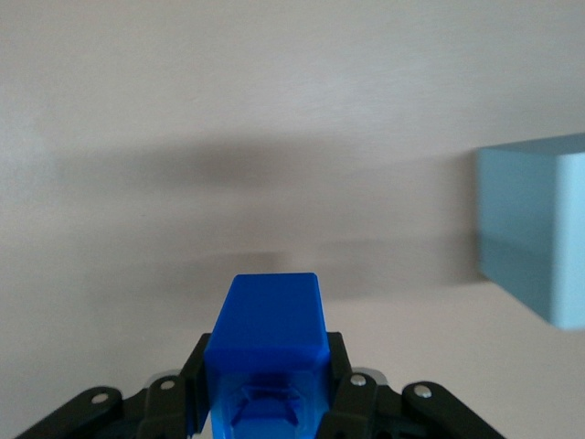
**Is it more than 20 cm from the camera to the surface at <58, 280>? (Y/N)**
Y

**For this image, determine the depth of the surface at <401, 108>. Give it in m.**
~0.231 m

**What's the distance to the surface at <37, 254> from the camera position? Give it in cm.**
~25.5 cm

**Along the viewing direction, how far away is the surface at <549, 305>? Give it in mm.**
~179 mm

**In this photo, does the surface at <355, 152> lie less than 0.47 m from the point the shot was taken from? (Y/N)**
Y

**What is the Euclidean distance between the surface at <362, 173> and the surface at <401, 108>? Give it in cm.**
~4.9 cm

